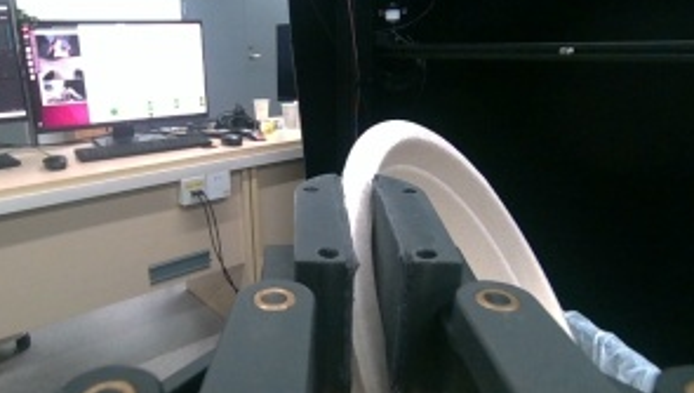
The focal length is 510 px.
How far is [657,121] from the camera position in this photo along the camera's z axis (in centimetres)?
106.1

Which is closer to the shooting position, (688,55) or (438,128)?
(688,55)

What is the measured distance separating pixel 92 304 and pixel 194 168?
504 millimetres

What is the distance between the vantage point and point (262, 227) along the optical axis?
1.785 meters

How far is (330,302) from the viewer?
7.9 centimetres

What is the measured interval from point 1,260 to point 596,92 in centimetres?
148.8

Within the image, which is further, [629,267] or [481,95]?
[481,95]

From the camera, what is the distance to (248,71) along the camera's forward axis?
4966 millimetres

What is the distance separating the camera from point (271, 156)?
5.696 feet

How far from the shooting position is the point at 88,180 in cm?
136.0

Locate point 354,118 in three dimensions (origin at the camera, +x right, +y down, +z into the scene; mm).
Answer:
(16, -227, 1498)

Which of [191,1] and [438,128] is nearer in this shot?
[438,128]

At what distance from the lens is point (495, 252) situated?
202 mm

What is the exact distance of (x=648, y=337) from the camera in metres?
1.167

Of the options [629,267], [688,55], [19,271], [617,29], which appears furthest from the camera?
[19,271]

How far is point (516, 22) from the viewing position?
4.046ft

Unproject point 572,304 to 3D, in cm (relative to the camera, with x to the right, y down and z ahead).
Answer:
(54.2, 26.2, 128.5)

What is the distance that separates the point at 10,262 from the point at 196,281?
949 millimetres

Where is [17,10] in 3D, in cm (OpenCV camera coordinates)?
(-104.3, -58.9, 151.8)

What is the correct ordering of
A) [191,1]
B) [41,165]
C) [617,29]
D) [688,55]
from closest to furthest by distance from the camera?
[688,55]
[617,29]
[41,165]
[191,1]

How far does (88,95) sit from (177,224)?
0.546 m

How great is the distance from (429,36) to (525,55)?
1.066 ft

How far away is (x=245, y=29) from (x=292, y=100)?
2.967m
